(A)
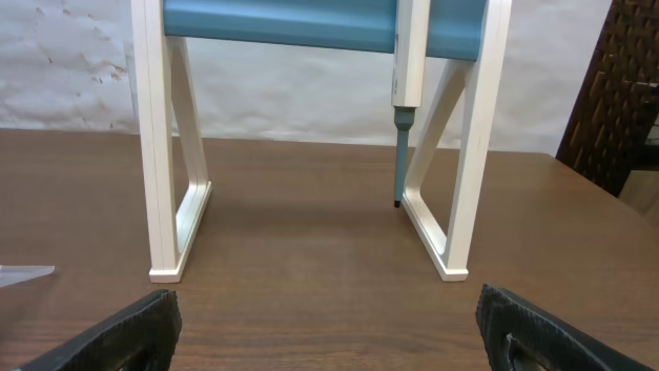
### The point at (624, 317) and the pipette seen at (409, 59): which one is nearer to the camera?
The pipette seen at (409, 59).

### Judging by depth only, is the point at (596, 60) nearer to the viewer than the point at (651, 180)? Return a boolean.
True

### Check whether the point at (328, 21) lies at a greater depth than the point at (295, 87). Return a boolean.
False

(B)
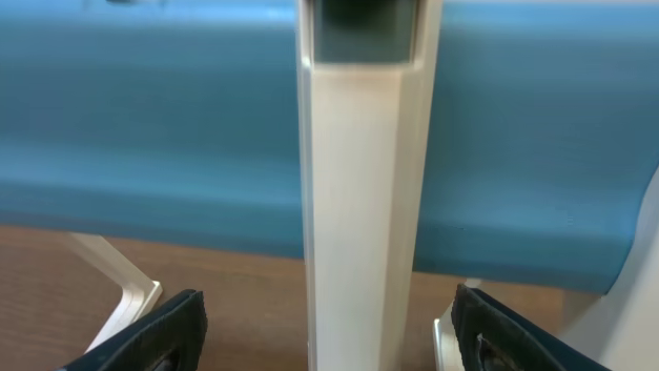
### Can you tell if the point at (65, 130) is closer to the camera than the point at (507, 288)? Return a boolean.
True

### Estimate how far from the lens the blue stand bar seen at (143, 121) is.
10.4 cm.

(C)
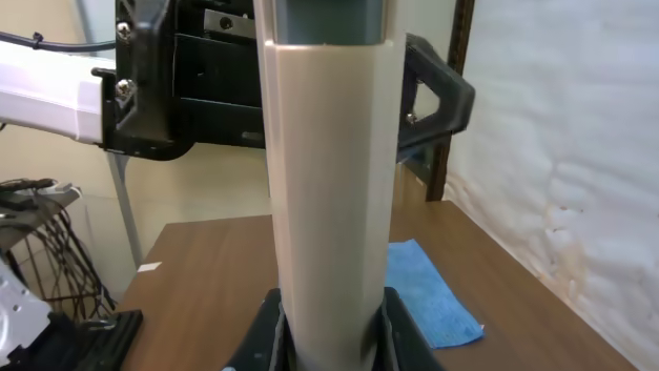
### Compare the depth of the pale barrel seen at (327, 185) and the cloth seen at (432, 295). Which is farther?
The cloth.

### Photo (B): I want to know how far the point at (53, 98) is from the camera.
10.6 cm.

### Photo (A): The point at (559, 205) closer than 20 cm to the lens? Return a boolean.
False

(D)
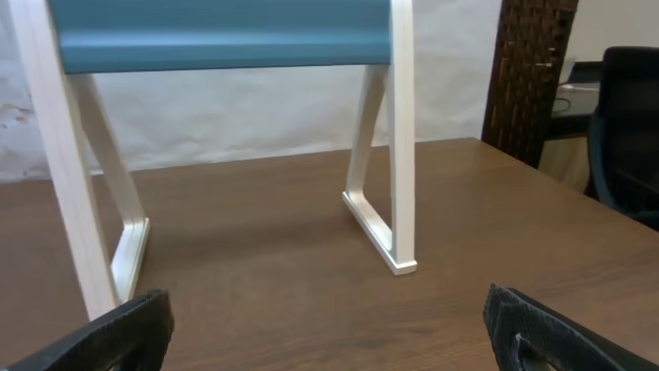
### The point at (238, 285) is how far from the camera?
35.1 cm.

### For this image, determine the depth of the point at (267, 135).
62.1 cm.

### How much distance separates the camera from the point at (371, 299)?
33.8 cm.

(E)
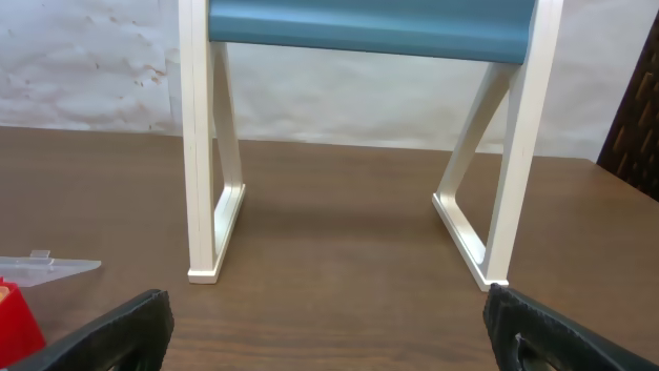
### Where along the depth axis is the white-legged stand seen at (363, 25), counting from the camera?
27.7 cm.

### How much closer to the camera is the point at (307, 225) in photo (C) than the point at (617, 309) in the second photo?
3.2 cm.

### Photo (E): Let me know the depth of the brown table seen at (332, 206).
45.5 cm.

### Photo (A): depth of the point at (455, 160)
62.0 cm.

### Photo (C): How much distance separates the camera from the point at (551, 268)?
63.4 cm.

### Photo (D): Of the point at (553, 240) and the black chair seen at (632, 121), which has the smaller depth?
The point at (553, 240).

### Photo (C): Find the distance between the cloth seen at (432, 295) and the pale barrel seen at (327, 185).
63.1 cm.

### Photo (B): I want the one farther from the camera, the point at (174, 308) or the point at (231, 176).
The point at (231, 176).

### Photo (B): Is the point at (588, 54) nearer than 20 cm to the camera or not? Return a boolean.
True

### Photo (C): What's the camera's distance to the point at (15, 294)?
34.0 cm.

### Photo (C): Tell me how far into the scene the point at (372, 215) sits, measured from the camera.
6.5 cm.

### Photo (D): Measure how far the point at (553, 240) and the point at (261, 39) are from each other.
41.2 cm.

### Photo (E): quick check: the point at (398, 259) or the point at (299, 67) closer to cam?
The point at (398, 259).

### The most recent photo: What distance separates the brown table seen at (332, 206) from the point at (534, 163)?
41.7 cm.

